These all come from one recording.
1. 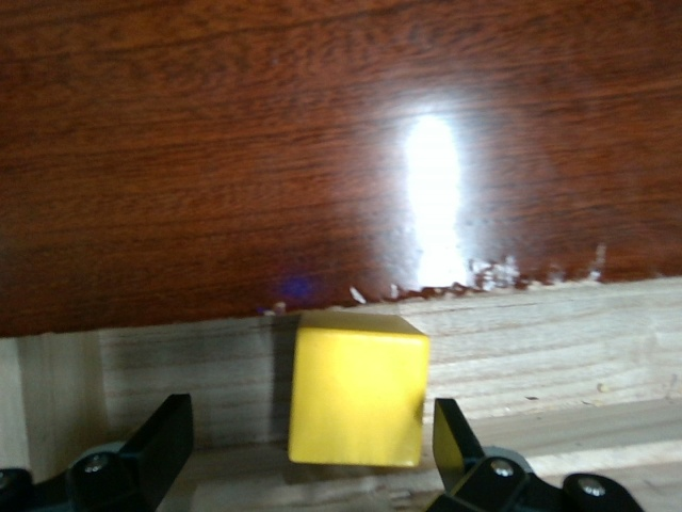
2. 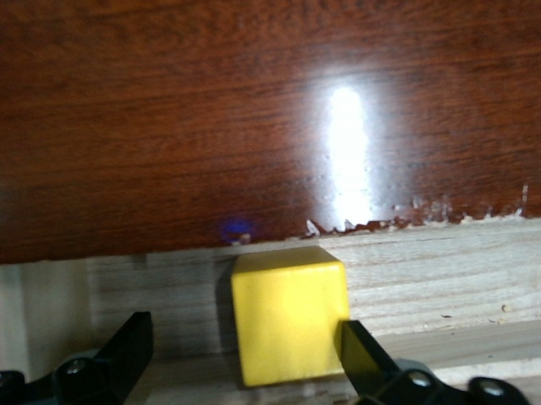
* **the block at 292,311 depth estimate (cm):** 14
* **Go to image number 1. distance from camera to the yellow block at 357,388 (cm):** 15
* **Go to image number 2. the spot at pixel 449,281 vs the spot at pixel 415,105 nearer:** spot at pixel 415,105
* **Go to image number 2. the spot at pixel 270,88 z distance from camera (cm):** 10
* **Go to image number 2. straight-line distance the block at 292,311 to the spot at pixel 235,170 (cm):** 8
